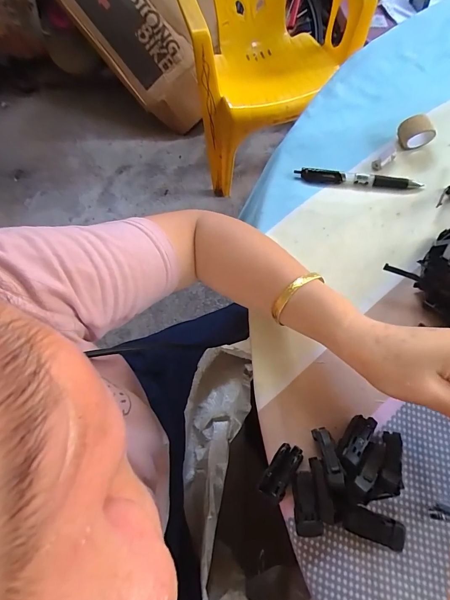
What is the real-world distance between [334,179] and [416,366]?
0.268m

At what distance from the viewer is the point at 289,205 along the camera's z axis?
1.270ft

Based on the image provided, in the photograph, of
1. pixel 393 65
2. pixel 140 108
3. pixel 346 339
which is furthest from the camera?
pixel 140 108

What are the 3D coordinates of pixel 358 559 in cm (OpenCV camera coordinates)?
(10.7, 20.9, 25.7)

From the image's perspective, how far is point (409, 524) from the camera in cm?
26.3

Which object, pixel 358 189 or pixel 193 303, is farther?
pixel 193 303

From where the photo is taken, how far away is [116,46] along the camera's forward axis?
158.9 cm

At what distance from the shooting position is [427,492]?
0.882ft

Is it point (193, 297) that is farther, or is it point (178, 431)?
point (193, 297)

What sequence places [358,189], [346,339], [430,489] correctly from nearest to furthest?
[346,339] < [430,489] < [358,189]

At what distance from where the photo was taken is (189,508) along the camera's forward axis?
489mm

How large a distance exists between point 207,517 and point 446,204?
1.655 feet

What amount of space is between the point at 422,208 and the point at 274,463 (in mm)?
319

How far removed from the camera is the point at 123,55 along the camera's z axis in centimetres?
160.8

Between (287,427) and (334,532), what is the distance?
0.087 m

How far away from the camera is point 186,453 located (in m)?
0.525

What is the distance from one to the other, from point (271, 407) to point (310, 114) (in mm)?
390

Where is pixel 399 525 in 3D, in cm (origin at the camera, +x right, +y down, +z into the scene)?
(13.9, 17.9, 25.3)

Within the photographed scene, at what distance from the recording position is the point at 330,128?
422 millimetres

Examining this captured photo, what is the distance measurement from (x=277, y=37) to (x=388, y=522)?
1.556m

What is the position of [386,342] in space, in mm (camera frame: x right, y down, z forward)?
(111, 29, 220)

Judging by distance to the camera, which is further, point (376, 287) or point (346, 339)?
point (376, 287)

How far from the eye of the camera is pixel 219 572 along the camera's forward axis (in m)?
0.459
